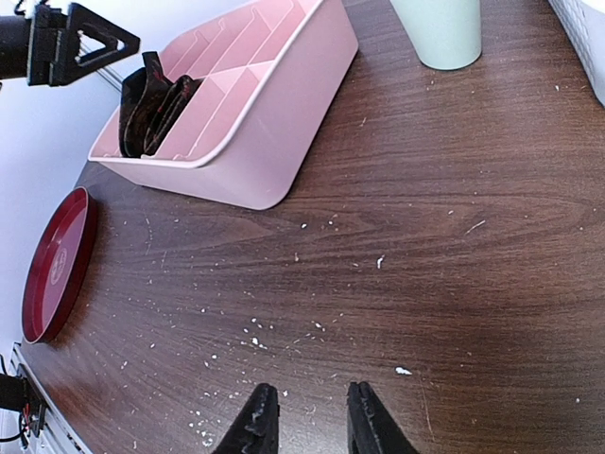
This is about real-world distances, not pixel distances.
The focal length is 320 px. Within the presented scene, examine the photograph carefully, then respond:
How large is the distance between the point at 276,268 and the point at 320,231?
42 millimetres

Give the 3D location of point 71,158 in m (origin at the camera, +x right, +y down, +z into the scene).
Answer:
(-0.579, -0.163, 0.632)

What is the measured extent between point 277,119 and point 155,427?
0.899 ft

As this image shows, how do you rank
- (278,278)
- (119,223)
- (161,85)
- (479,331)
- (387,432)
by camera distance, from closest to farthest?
1. (387,432)
2. (479,331)
3. (278,278)
4. (161,85)
5. (119,223)

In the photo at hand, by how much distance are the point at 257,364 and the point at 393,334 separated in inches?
3.76

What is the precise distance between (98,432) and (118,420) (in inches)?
2.02

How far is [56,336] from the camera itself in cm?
37.7

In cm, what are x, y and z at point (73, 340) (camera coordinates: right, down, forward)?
(-32.5, 16.0, 34.5)

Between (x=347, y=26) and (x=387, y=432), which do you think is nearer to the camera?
(x=387, y=432)

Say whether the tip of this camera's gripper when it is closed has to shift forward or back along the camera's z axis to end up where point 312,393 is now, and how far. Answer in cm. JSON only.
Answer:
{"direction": "forward", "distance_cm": 8.6}

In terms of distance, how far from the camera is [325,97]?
0.867ft

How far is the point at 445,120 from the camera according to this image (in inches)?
8.56

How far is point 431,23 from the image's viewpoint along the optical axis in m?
0.196

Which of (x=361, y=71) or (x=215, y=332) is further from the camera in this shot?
(x=361, y=71)

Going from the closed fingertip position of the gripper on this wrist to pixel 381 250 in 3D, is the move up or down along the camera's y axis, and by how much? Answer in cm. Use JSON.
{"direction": "up", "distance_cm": 3.9}

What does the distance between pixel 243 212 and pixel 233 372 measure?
13.4 cm

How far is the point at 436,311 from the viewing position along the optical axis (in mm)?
167

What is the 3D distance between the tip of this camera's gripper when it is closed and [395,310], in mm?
100

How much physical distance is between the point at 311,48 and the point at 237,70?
0.076 meters

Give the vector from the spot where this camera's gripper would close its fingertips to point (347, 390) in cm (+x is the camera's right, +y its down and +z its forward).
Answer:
(2.2, 4.2, 7.8)

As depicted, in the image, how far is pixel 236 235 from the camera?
26.7 cm

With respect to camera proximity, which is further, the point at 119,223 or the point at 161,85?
the point at 119,223

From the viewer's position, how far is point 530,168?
0.170m

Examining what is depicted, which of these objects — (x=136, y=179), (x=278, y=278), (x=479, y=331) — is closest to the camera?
(x=479, y=331)

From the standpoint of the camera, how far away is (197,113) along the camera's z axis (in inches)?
11.34

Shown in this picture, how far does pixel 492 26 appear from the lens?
0.234 meters

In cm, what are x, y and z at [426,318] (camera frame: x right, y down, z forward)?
(6.8, 5.3, 16.8)
